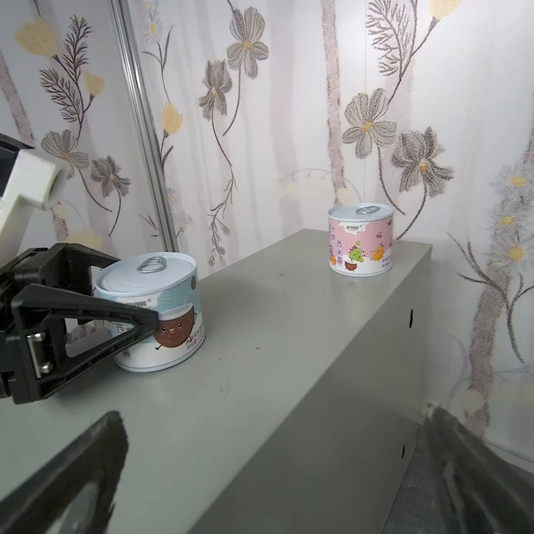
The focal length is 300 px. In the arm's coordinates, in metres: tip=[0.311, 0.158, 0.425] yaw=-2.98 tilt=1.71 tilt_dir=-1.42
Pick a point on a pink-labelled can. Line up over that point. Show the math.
Pink-labelled can: at (359, 223)
Going straight down, the gripper lands: below the image
Error right in the image ≈ 0.095 m
Error up in the image ≈ 0.239 m
Image right, in the arm's axes = (cos(yaw), sin(yaw)) = (cos(-2.98), sin(-2.98)) = (-0.987, -0.161)
Image up, in the arm's axes = (-sin(yaw), cos(yaw)) = (0.161, -0.987)
Move = error right × image right + error up × image up = 0.095 × (-0.987, -0.161) + 0.239 × (0.161, -0.987) = (-0.055, -0.251) m
Target = tip + move = (0.311, 0.158) + (-0.055, -0.251) = (0.256, -0.093) m
Distance to move = √((-0.055)² + (-0.251)²) = 0.257 m
Lined up before the move (within 0.02 m)? 0.257 ≥ 0.02, so no
